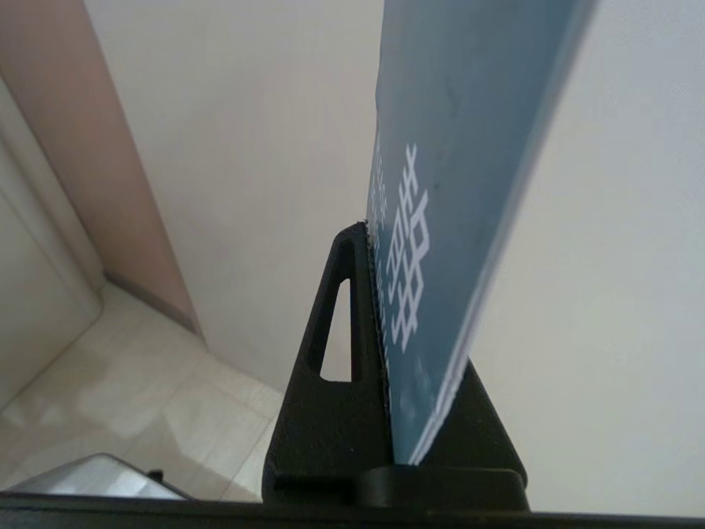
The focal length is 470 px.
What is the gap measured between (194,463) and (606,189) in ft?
2.77

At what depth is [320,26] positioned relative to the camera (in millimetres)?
341

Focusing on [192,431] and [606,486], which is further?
[192,431]

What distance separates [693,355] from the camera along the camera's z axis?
396 mm

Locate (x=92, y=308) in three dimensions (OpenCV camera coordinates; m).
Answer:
(-0.586, 0.099, 1.026)

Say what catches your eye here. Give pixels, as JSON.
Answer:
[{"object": "sign", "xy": [441, 220]}]

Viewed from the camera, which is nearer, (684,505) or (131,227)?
(684,505)

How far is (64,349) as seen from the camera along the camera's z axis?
991 mm

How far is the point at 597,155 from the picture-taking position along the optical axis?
31.1 centimetres

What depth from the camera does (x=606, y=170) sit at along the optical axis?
1.035 ft

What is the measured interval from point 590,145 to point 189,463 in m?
0.86

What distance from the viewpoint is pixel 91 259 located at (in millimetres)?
1020

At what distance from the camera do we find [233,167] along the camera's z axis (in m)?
0.51

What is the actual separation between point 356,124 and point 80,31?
0.40m

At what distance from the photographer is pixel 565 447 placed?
0.58 metres

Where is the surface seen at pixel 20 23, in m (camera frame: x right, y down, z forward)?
(-0.438, -0.317, 0.591)

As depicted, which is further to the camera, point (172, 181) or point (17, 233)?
point (17, 233)

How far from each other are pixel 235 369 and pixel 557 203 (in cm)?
79.6
